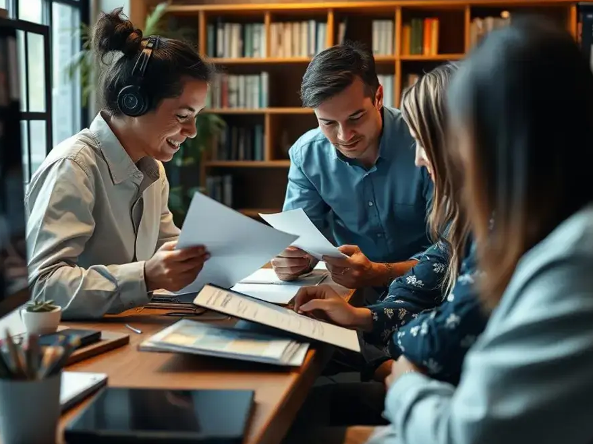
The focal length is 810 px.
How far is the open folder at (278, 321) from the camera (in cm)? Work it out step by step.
Edges: (197, 294), (360, 343)
True size: about 31.8 cm
Size in the image = sqrt((360 - 197)^2 + (343 - 294)^2) = 170 px
Distance from the camera = focal length * true size / size in the image = 810 * 31.8 / 170 = 151.5 cm
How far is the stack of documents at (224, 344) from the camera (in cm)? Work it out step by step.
Edges: (152, 335), (306, 354)
True size: about 26.9 cm
Size in the image = sqrt((306 - 152)^2 + (354 - 335)^2) = 155 px
Distance from the camera = focal length * true size / size in the image = 810 * 26.9 / 155 = 140.6 cm
